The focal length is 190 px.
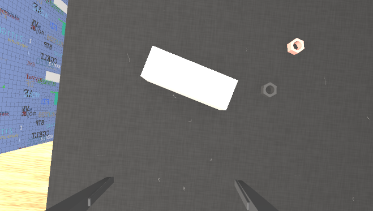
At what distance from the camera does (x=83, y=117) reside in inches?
11.30

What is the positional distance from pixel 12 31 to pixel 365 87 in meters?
0.832

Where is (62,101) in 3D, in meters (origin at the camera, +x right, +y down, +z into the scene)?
(-0.183, -0.006, 0.287)

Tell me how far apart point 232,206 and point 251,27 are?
0.272 m

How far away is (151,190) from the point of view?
0.286 metres

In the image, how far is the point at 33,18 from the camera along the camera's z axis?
24.62 inches

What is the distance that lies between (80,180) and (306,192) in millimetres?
342

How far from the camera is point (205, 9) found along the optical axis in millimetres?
292

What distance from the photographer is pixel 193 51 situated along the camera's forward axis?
0.955 feet

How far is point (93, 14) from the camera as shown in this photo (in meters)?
0.290

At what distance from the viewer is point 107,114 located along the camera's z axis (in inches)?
11.32

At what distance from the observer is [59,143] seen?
0.938 feet

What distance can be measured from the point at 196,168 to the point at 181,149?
36 mm

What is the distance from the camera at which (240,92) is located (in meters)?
0.291

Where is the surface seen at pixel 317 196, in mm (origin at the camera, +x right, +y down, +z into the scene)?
(201, 139, 289)

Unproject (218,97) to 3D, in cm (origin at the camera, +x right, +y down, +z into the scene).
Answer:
(4.1, -1.0, 24.5)
